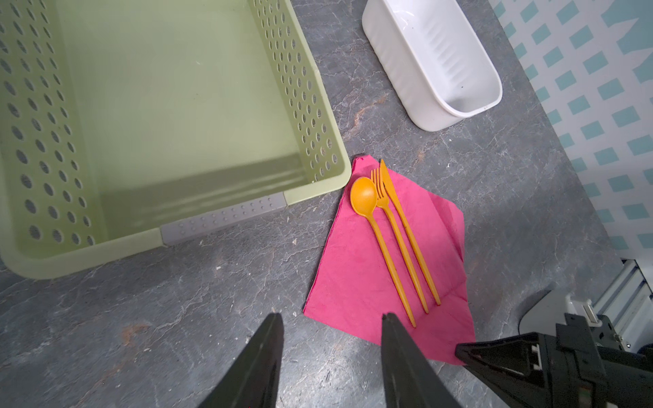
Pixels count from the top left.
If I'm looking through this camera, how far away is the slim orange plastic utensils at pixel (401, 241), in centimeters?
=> 29 cm
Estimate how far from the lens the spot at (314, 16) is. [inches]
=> 14 in
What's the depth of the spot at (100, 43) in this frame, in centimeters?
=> 23 cm
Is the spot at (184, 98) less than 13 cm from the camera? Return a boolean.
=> false
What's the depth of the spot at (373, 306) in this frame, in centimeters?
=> 26 cm
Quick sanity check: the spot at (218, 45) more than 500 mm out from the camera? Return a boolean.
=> false
